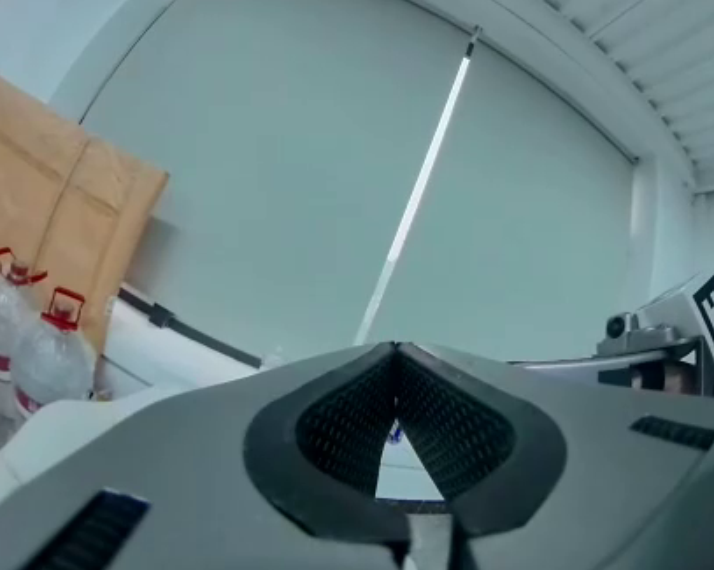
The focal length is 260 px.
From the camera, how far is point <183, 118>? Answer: around 1011 mm
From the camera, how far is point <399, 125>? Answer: around 1146 mm
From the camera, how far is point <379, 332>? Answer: around 1268 mm
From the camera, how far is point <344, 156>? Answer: around 1136 mm
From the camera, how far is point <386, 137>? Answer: around 1147 mm
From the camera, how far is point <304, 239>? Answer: around 1163 mm
